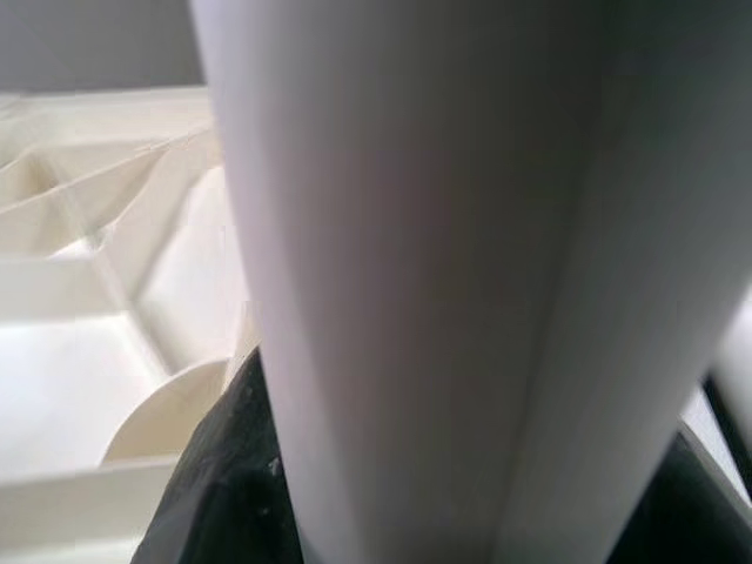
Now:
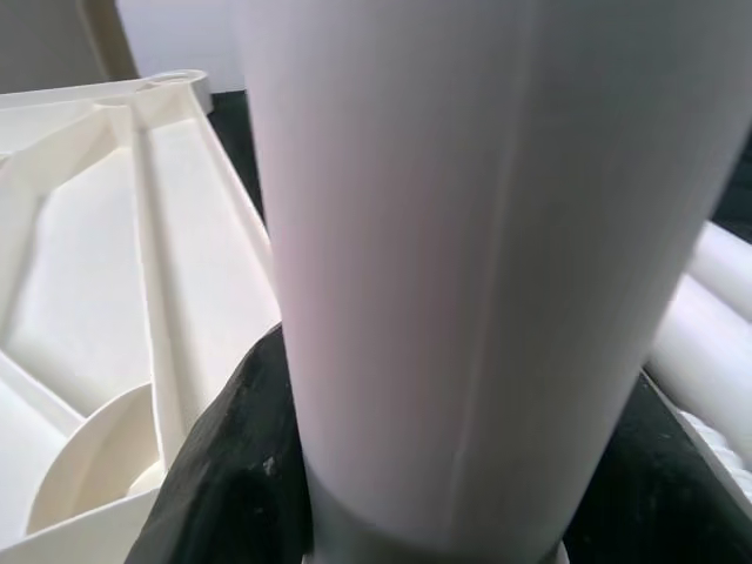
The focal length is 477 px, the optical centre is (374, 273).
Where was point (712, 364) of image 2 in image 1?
out of view
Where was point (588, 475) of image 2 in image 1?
out of view
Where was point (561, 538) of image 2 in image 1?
out of view
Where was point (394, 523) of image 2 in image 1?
out of view
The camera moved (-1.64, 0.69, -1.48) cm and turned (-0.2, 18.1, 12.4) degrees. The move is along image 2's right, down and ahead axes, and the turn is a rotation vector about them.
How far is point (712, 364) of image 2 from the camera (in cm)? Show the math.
In image 1: out of view, so can't triangulate
Depth by eye ≈ 14.0 cm
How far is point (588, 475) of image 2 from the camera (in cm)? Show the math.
In image 1: out of view, so can't triangulate
Depth by eye ≈ 5.8 cm
